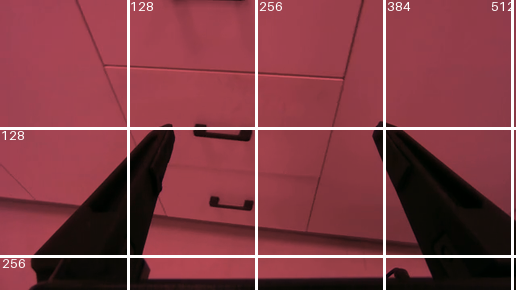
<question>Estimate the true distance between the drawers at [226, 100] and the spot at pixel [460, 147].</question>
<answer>378 mm</answer>
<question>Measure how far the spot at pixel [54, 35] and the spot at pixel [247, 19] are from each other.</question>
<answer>298 mm</answer>
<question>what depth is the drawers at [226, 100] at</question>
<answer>418 mm</answer>
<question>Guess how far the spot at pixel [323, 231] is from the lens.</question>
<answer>638 mm</answer>
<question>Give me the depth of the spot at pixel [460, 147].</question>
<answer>416 mm</answer>
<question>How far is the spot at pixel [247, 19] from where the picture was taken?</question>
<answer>329 mm</answer>
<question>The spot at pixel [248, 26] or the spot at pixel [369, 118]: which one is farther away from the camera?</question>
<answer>the spot at pixel [369, 118]</answer>
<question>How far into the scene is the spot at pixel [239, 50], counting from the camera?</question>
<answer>358 mm</answer>
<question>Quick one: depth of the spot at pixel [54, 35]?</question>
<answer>392 mm</answer>
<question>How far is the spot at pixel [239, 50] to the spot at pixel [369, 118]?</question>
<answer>216 mm</answer>
